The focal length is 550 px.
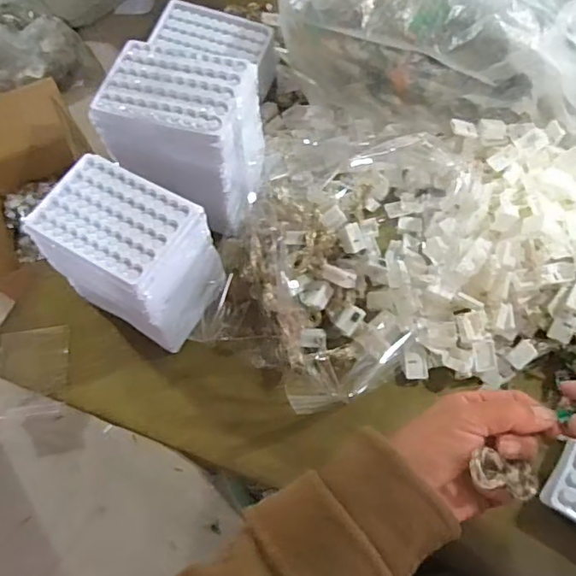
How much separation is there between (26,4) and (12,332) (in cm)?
152.1

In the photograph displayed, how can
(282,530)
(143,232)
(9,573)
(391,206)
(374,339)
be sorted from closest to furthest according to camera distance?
(282,530) → (143,232) → (374,339) → (391,206) → (9,573)

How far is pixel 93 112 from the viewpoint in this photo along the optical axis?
477mm

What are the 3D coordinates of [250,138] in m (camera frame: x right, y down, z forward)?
(-0.036, -0.145, 0.529)

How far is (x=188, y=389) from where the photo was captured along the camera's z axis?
520 millimetres

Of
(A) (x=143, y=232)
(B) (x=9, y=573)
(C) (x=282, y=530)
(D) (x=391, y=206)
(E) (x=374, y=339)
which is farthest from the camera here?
(B) (x=9, y=573)

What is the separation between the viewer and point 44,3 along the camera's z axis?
5.528 feet

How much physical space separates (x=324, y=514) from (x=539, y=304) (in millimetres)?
298

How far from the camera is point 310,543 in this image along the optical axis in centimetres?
32.5

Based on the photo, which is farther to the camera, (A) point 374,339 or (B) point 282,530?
(A) point 374,339

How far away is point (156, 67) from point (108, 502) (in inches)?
39.11

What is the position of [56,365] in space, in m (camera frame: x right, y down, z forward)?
(-0.229, 0.077, 0.541)

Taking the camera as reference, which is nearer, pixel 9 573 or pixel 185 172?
pixel 185 172

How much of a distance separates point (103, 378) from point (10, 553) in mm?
777

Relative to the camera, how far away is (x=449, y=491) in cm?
34.8

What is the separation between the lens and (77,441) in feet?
4.15

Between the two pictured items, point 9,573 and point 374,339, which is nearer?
point 374,339

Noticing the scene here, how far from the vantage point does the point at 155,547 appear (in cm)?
109.4

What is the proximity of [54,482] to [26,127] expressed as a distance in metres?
0.84

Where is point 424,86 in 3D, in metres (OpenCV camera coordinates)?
(0.135, -0.199, 0.540)

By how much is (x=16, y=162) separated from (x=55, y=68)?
0.40 metres

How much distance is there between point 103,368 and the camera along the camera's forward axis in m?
0.54

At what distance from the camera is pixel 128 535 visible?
109.9 cm
